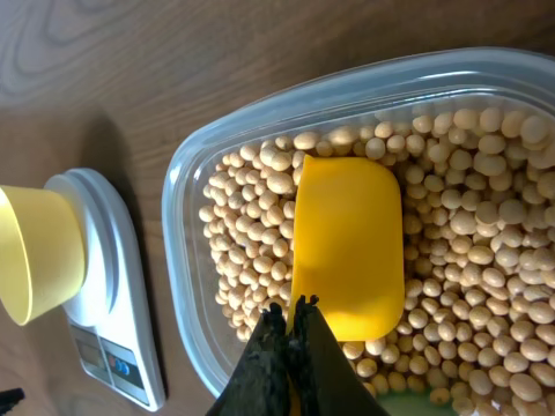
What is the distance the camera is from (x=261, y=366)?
0.067 meters

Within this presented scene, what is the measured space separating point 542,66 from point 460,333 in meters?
0.081

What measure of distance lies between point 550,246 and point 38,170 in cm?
53.6

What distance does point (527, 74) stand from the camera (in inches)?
3.07

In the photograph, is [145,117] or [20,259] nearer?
[145,117]

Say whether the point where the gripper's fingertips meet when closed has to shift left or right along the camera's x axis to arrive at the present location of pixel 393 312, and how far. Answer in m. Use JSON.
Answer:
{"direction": "right", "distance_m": 0.035}

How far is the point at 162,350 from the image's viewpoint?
0.332 meters

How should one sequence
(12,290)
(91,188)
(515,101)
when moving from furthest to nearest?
(12,290)
(91,188)
(515,101)

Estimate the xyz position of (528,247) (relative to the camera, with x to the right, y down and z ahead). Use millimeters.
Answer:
(69, 11, 101)

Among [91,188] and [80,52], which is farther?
[80,52]

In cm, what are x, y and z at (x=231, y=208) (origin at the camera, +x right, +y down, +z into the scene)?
(-1.9, 0.0, 16.0)

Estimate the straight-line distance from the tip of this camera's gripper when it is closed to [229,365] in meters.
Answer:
0.080

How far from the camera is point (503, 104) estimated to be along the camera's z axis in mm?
87

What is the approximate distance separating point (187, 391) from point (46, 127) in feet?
1.115

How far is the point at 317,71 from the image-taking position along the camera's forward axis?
19.0 cm

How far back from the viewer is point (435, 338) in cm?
12.3

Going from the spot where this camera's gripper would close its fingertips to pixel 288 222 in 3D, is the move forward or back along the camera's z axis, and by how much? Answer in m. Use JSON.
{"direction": "forward", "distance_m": 0.046}

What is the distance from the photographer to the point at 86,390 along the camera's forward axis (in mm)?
474

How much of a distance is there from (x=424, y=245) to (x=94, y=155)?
0.341m

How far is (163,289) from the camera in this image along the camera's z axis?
12.48 inches

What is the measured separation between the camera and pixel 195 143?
5.85 inches

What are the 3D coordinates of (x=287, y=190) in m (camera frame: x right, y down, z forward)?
(0.004, -0.007, 0.139)

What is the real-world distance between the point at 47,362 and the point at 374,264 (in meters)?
0.627

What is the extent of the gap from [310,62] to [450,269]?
0.414 ft

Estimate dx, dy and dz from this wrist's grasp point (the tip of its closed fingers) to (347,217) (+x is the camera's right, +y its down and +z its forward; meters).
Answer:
(0.021, -0.031, 0.018)

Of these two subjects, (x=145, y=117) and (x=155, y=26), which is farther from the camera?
(x=145, y=117)

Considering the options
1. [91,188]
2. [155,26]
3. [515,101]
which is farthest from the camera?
[91,188]
